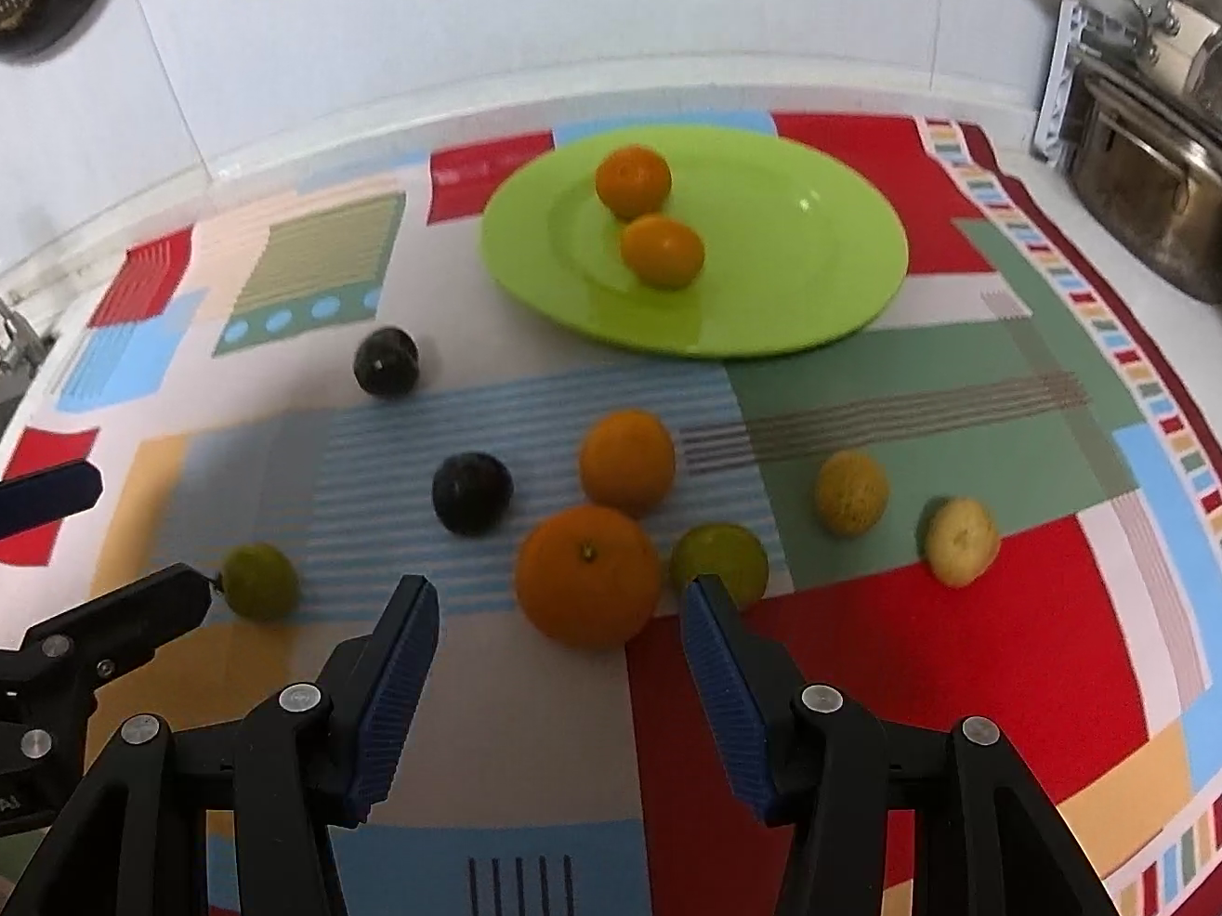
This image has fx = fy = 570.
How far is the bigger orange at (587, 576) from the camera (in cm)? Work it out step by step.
Real size ≈ 4.0 cm
Edge pixels: (515, 576), (662, 576)
Size in pixels = 662 - 515 = 147 px
Depth = focal length × real size / size in pixels = 570 × 4.0 / 147 = 15.5 cm
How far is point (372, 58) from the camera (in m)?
0.32
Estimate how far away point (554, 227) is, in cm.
28.6
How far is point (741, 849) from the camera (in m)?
0.12
